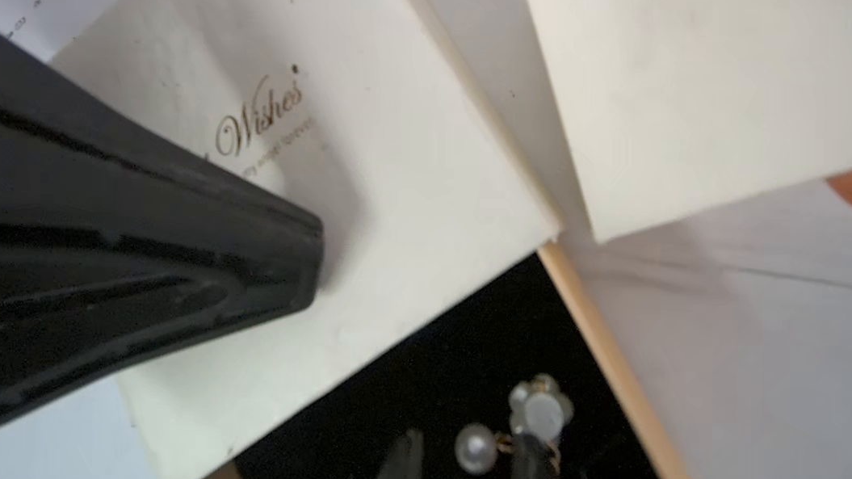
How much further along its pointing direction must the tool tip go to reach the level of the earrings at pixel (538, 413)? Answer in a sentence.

I'd say 0.008 m.

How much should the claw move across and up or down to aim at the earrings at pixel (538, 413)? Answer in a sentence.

The offset is 0.013 m to the right and 0.006 m up.

